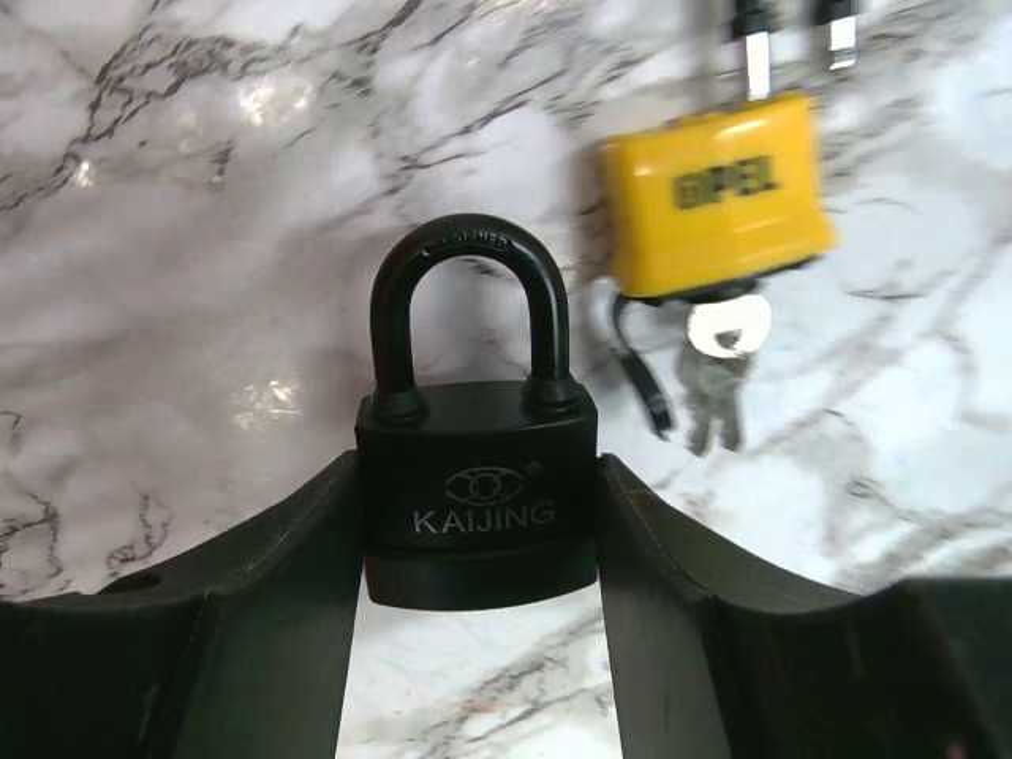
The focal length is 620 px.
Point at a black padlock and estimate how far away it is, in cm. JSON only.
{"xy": [476, 470], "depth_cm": 12.9}
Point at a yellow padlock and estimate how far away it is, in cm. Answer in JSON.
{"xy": [715, 193], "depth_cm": 13.2}
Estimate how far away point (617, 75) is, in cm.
14.4
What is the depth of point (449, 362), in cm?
16.6
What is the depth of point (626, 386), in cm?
17.9
